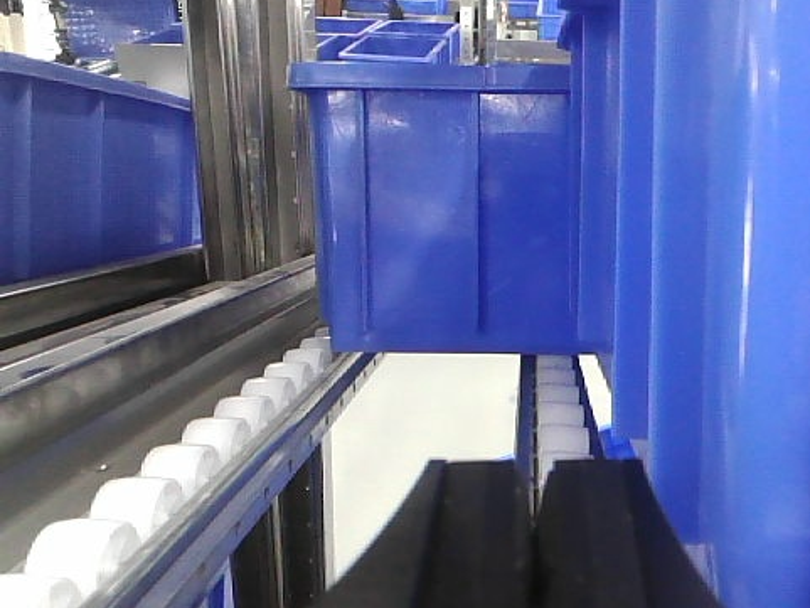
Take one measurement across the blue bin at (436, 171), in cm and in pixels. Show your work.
Actual size ~ 17.9 cm
Edge pixels: (429, 66), (450, 351)
Apparent size = sqrt((450 - 429)**2 + (351 - 66)**2) = 286 px
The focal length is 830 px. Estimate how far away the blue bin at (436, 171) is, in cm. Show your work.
Distance from the camera = focal length * actual size / apparent size = 830 * 17.9 / 286 = 51.9 cm
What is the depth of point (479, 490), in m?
0.104
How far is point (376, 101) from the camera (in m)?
0.504
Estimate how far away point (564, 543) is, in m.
0.092
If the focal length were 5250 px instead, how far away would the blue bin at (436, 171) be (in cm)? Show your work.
Distance from the camera = focal length * actual size / apparent size = 5250 * 17.9 / 286 = 328.6 cm
